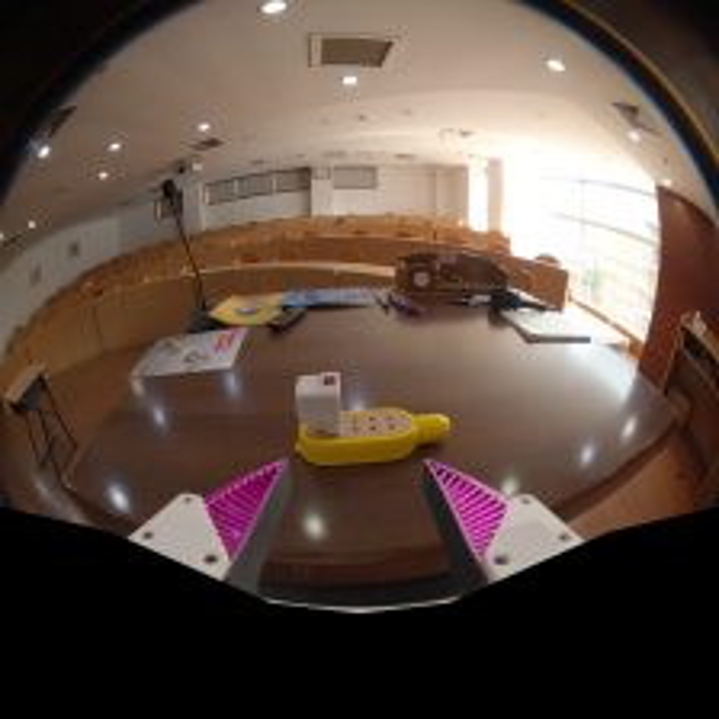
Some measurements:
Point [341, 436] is 0.036 meters above the table.
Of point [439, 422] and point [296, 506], point [439, 422] is higher.
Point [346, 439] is 0.036 meters above the table.
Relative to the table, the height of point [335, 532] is 0.000 meters.
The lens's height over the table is 0.262 meters.
